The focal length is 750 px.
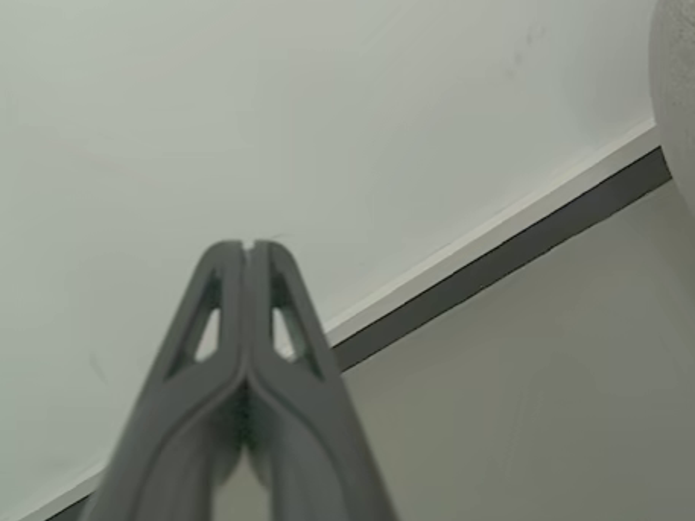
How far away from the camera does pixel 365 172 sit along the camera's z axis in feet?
2.366

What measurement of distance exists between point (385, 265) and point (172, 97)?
285 mm

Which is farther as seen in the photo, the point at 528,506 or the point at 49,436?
the point at 49,436

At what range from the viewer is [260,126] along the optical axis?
680 mm

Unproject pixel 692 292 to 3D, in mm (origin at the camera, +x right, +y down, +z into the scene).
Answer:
(290, 26, 671)

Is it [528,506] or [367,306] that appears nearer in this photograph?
[528,506]

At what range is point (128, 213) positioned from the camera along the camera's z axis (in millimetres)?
721

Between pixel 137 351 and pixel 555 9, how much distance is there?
0.557m

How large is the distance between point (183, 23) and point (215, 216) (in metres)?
0.200

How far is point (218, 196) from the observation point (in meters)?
0.721

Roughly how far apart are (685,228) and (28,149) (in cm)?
61.2

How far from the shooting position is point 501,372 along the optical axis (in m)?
0.746

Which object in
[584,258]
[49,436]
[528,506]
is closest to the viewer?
[528,506]

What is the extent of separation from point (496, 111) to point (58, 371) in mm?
562

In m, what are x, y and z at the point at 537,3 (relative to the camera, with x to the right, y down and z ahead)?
(0.158, -0.217, 0.636)

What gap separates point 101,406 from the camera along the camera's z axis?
2.899 ft

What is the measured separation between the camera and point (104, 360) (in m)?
0.840

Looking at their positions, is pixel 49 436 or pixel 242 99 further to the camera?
pixel 49 436

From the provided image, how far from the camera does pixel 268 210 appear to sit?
73.6cm

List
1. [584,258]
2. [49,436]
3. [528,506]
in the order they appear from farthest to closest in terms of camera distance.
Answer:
[49,436], [584,258], [528,506]

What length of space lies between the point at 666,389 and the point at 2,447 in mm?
758

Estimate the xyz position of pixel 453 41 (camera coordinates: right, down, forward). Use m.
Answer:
(0.090, -0.191, 0.650)

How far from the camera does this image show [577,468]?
2.092 feet
